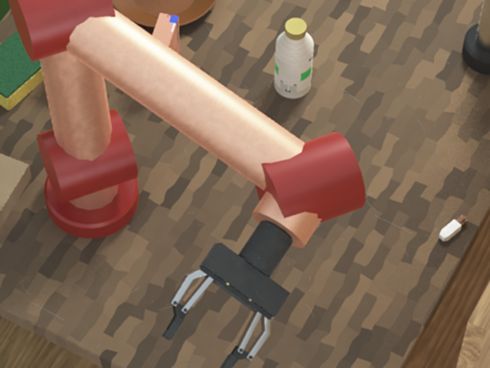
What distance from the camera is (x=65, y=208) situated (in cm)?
235.2

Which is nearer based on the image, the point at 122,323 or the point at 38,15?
the point at 38,15

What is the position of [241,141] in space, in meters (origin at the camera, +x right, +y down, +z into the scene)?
(-0.004, -0.051, 2.065)

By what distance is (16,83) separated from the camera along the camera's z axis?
2.466 m

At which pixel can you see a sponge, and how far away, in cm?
[17, 72], 247.6 cm

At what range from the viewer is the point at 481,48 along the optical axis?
250.8cm

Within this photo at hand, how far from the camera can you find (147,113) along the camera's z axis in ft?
8.150

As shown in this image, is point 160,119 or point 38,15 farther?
point 160,119

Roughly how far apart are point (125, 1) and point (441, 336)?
0.980 meters

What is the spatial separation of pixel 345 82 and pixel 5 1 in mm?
665

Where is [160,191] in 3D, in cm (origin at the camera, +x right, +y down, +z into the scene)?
(-11.9, 1.0, 241.1)

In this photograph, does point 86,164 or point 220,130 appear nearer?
point 220,130

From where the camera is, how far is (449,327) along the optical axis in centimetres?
318.5

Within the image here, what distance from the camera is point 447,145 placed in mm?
2459

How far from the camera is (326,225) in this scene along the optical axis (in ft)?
7.819

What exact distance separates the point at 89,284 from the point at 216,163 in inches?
10.33

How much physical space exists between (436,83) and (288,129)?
0.773 ft

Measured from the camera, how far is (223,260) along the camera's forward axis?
6.724 ft
